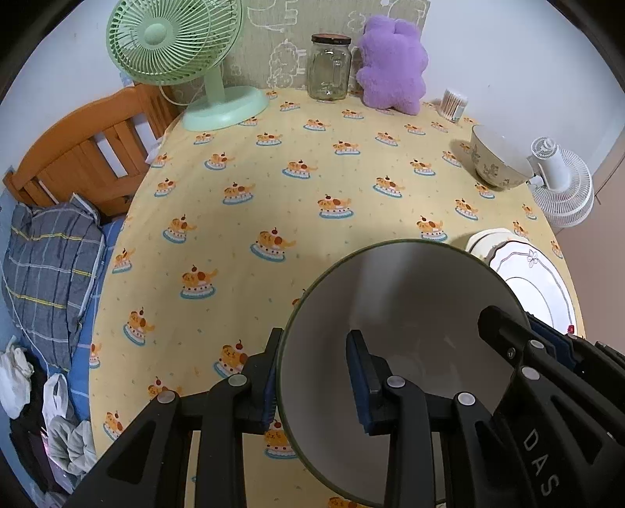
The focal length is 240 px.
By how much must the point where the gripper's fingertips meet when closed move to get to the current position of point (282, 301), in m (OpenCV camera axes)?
(-0.029, -0.009, 0.080)

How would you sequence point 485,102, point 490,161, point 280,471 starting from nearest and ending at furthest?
point 280,471, point 490,161, point 485,102

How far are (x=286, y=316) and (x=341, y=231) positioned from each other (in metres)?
0.104

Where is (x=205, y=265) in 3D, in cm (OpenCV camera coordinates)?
(-10.9, -0.7, 22.2)

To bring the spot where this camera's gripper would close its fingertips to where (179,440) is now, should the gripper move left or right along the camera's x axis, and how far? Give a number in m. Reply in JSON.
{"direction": "left", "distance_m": 0.042}

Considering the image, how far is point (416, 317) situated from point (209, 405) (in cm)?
11.5

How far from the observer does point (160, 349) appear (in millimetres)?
183

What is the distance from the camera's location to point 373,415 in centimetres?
6.7

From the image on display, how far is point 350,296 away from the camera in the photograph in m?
0.117

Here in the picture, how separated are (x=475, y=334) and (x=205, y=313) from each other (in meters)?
0.211

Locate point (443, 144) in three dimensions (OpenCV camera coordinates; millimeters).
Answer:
(231, -230, 341)

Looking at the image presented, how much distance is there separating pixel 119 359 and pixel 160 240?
141mm

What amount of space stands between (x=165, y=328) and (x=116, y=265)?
116 millimetres

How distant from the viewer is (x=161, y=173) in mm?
280

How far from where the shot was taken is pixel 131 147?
445 millimetres

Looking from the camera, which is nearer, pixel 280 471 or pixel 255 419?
pixel 255 419

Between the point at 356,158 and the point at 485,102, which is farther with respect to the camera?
the point at 485,102

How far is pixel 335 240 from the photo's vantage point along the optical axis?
0.785 feet

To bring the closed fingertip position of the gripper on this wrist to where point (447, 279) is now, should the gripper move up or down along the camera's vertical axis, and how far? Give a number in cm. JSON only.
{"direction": "up", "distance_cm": 3.1}

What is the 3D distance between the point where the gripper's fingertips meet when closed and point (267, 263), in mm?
113

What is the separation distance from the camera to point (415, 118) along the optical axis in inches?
14.79

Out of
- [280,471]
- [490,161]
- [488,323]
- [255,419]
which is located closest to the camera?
[255,419]

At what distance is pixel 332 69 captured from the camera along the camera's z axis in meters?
0.315

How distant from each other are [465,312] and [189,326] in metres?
0.217

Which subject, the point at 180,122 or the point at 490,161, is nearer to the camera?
the point at 490,161

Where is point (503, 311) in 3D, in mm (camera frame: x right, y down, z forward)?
(98, 20, 96)

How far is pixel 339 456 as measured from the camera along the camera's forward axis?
0.276 ft
